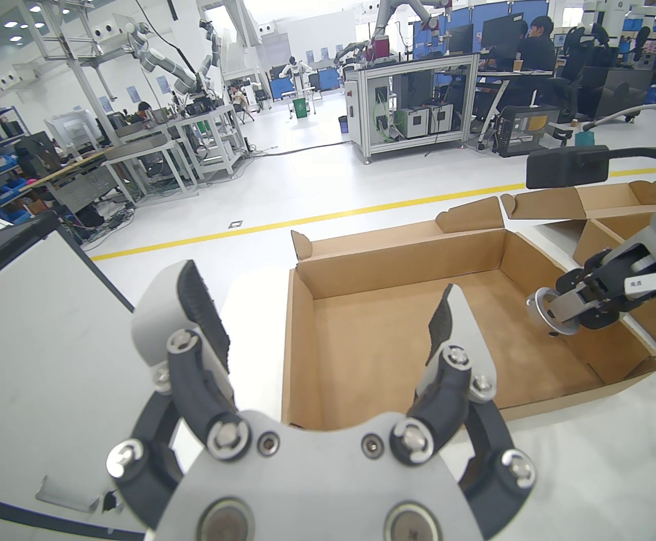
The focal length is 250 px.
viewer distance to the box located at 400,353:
0.29 m
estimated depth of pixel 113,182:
3.27 m
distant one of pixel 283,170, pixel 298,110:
Pixel 298,110
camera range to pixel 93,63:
2.84 m
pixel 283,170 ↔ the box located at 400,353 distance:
3.31 m
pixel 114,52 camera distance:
2.73 m
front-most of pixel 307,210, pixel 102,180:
Pixel 307,210
